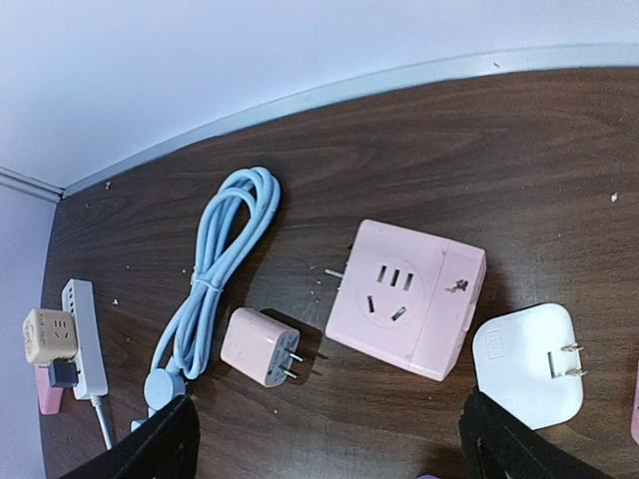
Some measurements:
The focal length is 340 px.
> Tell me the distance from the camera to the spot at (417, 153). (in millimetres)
about 216 millimetres
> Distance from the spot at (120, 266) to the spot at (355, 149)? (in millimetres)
about 311 millimetres
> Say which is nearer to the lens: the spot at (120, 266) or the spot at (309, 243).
the spot at (309, 243)
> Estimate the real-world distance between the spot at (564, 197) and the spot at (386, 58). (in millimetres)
about 165 millimetres
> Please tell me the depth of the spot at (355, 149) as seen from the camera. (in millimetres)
about 239 millimetres
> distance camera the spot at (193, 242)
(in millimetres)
about 299 millimetres
